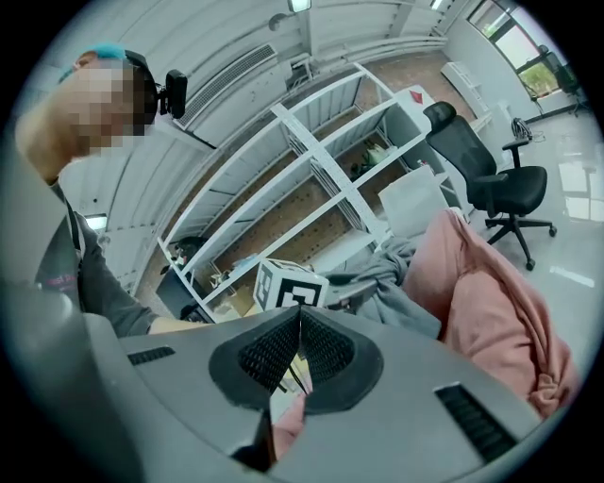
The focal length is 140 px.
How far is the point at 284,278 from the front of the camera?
158mm

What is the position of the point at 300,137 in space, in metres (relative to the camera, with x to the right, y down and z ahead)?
(-0.018, -0.814, 1.012)

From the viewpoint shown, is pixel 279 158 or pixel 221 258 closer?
pixel 279 158

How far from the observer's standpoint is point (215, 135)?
1.37m

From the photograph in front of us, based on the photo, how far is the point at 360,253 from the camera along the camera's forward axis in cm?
173.1

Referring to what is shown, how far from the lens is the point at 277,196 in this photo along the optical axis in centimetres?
161.5

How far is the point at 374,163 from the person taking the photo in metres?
1.18

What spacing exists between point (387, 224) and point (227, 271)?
5.612 ft

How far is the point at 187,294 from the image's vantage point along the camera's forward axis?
1838 mm

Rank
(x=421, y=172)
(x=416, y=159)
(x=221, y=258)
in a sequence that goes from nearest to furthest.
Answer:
(x=421, y=172) → (x=416, y=159) → (x=221, y=258)

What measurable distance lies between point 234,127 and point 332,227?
183.5 centimetres

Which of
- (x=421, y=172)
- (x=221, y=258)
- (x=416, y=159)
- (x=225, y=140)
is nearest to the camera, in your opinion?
(x=421, y=172)

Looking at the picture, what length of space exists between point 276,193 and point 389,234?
3.752 ft

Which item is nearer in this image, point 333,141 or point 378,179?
point 333,141

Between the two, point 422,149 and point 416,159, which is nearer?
point 422,149

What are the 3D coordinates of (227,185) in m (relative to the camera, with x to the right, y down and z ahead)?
(-0.819, -0.573, 1.400)

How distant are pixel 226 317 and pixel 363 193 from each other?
2130 millimetres

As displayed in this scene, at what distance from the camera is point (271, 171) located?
5.545 feet

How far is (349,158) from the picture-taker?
5.139ft

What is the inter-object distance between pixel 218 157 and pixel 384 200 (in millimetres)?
2155

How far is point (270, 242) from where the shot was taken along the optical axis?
6.170 feet

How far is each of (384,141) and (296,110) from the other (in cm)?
120.3

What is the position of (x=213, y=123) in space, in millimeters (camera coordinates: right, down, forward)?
(-1016, -1310, 1200)
